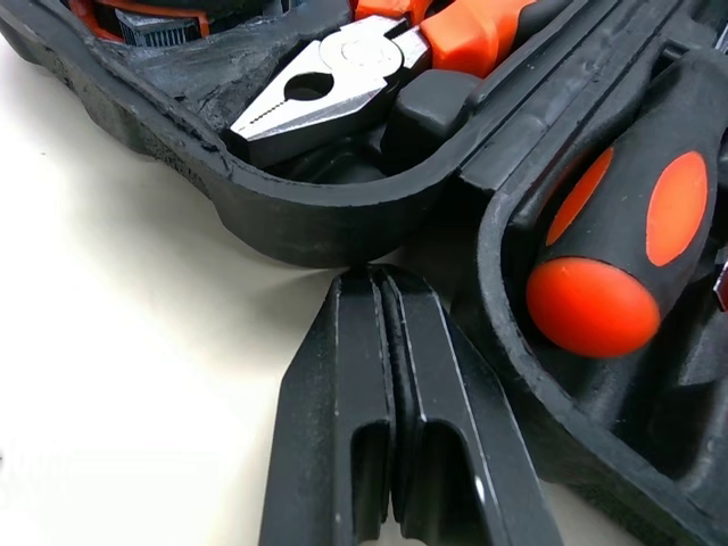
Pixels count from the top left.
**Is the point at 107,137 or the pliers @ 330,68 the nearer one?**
pliers @ 330,68

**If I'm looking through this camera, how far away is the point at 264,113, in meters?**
0.089

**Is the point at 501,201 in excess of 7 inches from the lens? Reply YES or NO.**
NO

